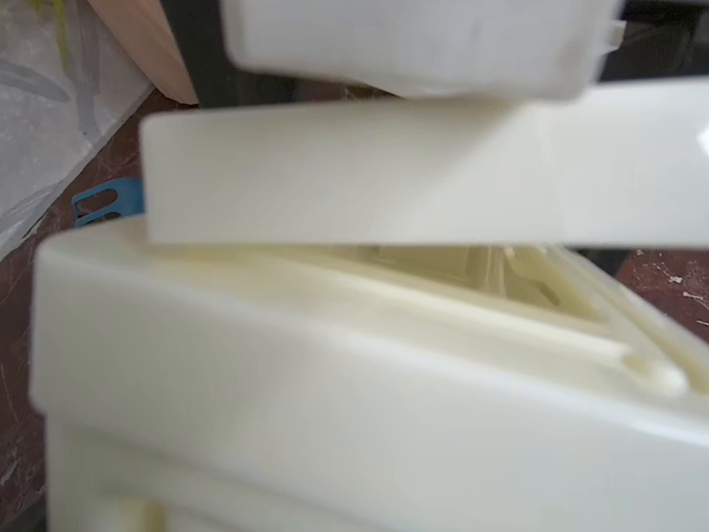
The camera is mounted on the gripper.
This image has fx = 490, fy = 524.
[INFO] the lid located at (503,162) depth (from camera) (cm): 5
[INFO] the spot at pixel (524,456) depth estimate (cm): 5
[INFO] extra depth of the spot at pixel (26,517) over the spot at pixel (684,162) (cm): 3
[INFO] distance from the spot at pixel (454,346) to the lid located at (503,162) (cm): 2
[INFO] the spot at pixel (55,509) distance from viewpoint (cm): 7
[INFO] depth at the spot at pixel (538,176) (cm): 5
